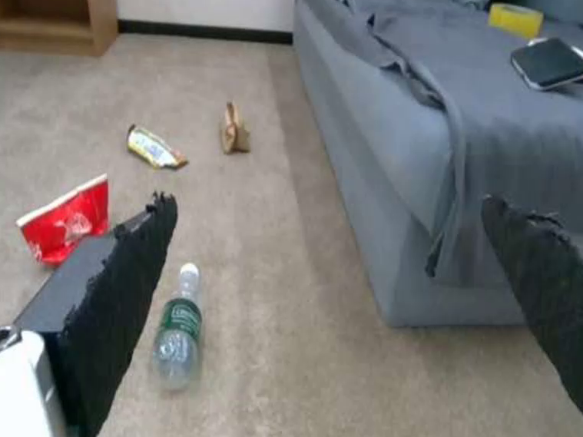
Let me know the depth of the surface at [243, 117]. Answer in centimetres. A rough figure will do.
122 centimetres
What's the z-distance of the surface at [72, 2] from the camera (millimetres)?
1642 millimetres
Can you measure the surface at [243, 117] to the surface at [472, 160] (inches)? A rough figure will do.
34 inches
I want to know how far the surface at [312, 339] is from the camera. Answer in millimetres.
625 millimetres
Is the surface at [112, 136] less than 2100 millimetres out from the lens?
Yes
